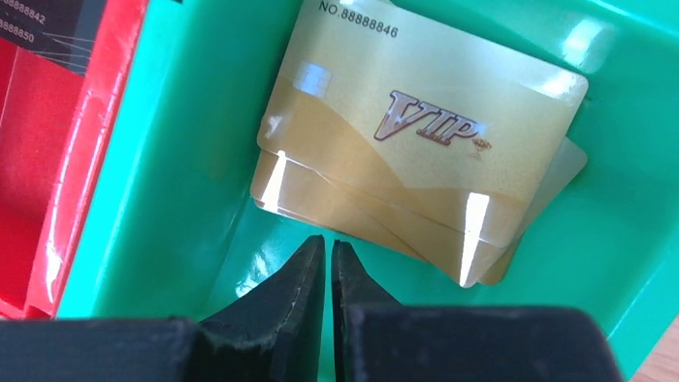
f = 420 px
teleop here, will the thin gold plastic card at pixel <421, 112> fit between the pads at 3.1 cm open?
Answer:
no
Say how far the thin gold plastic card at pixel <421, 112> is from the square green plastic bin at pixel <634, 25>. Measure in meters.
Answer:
0.059 m
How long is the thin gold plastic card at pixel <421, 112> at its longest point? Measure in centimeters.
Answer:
8.4 cm
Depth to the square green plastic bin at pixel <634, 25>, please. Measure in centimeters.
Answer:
7.2 cm
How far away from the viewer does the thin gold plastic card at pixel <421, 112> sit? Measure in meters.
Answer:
0.123 m
